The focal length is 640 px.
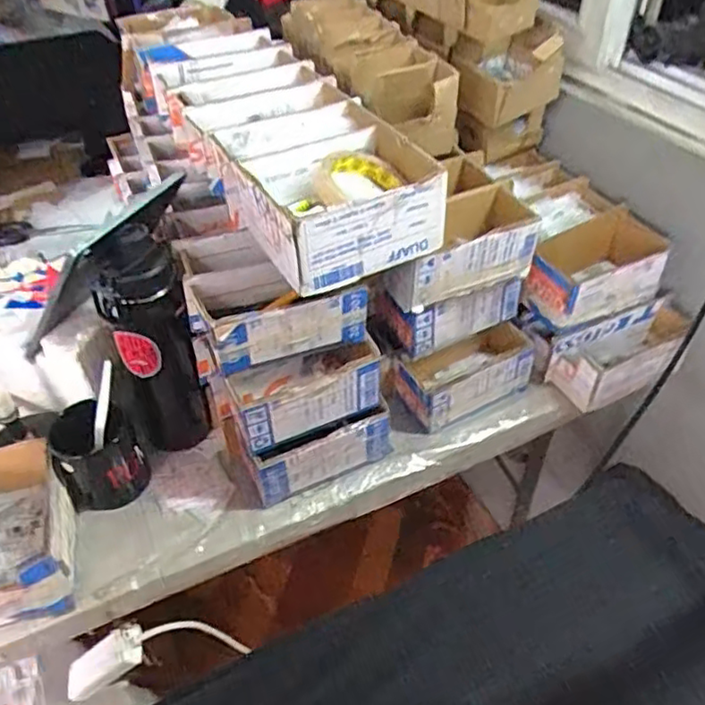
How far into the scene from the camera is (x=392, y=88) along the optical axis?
74.1cm

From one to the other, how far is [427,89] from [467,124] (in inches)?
7.39

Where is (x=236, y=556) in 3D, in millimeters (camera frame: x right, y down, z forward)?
(-124, 218, 681)

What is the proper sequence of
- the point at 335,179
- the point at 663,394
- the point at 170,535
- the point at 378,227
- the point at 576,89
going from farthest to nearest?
the point at 576,89
the point at 663,394
the point at 170,535
the point at 335,179
the point at 378,227

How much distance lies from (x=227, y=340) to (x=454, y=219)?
0.301 m

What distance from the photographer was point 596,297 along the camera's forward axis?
743 mm

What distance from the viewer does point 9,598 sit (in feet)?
1.940

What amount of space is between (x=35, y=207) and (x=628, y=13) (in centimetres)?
108.6

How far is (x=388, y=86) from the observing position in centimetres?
73.4

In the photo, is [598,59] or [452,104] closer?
[452,104]

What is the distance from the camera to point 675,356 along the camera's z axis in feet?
2.470

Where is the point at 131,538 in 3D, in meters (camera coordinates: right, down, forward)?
(-0.235, 0.197, 0.674)

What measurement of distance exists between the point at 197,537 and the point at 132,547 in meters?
0.067

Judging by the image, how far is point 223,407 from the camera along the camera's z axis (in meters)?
0.663

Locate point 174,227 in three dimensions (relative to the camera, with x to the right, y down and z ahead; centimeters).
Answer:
(-19.7, -13.8, 70.3)

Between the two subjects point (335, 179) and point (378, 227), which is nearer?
point (378, 227)

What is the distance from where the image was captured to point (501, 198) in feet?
2.352

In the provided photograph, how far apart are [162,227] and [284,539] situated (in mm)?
368

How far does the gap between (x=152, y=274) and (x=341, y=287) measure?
175mm

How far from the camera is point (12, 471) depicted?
0.680 metres

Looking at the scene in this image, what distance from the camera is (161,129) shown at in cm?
84.3

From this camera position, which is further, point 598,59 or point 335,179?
point 598,59

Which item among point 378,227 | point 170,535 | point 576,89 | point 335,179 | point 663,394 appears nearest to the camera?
point 378,227
